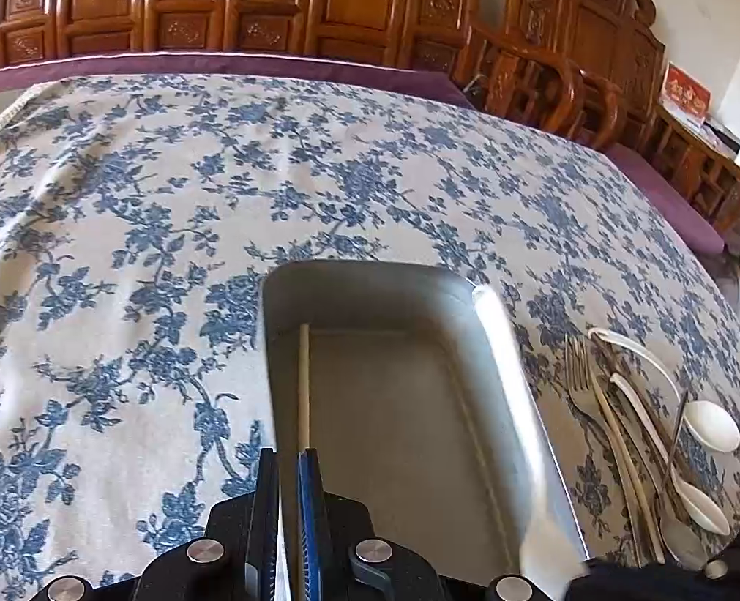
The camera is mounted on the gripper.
1. Work out whether pixel (x=370, y=225) or pixel (x=12, y=417) is the more distant one.
pixel (x=370, y=225)
2. Distance of pixel (x=466, y=166) from the lens in cm? Roughly is fine.
50 cm
3. Hey, which is nearer the camera, pixel (x=158, y=534) or pixel (x=462, y=555)?
pixel (x=158, y=534)
4. Check: pixel (x=68, y=494) nearer than 31 cm to camera? (Y/N)
Y
5. Where along the depth axis is pixel (x=195, y=439), counting from the camera in cm? Roughly is fine.
20 cm
6. In the actual world, pixel (x=370, y=225) is how far from pixel (x=68, y=494) in cm? Roughly is fine.
28 cm
